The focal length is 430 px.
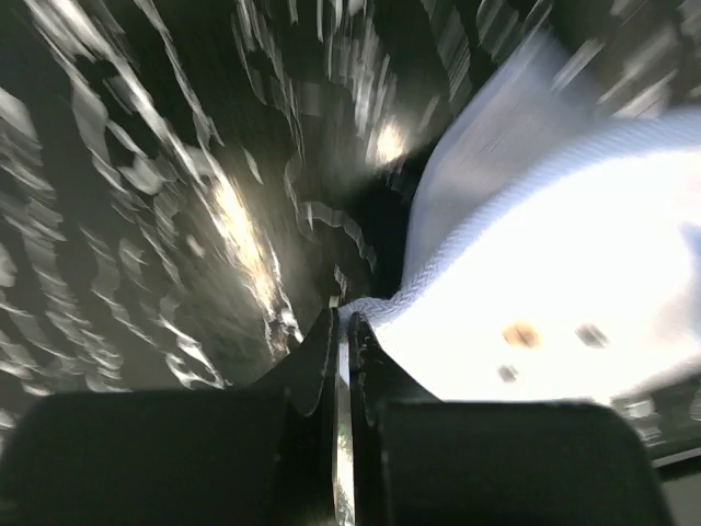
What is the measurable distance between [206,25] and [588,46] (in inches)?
8.41

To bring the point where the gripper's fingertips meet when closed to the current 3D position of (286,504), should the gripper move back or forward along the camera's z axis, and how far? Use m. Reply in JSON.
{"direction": "back", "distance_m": 0.104}

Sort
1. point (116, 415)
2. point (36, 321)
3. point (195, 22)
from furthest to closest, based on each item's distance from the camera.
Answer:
point (36, 321) > point (195, 22) > point (116, 415)

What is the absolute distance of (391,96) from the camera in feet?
0.798

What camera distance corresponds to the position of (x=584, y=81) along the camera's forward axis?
24.7 centimetres

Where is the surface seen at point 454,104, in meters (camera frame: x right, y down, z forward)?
(0.059, -0.094, 0.247)

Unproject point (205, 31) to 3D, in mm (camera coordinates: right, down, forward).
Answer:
(-79, -127, 227)

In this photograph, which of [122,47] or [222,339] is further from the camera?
[222,339]

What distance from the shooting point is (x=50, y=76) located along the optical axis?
0.752ft

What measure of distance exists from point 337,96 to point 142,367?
0.217 m

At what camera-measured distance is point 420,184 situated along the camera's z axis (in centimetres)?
26.0

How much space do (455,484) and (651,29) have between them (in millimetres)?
305

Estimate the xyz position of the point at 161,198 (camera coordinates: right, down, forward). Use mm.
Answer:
(-114, -41, 254)

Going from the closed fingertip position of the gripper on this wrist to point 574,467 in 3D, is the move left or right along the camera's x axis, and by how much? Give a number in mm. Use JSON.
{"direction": "right", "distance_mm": 18}

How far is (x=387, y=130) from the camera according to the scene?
0.249m

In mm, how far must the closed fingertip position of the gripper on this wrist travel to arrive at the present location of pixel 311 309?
135

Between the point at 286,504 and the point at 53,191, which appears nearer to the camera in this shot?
the point at 286,504

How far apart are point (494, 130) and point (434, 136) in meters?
0.036

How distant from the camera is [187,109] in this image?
0.783 feet

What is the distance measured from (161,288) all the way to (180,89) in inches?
4.76

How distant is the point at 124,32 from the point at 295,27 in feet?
0.298

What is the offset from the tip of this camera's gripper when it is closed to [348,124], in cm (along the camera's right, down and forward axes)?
(0.0, -10.2, 9.7)

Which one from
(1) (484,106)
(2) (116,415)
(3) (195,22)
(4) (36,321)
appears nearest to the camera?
(2) (116,415)

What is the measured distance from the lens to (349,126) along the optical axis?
247 mm

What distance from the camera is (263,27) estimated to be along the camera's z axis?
22.8cm

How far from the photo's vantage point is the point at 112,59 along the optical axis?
0.749 ft

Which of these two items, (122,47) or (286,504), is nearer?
(286,504)
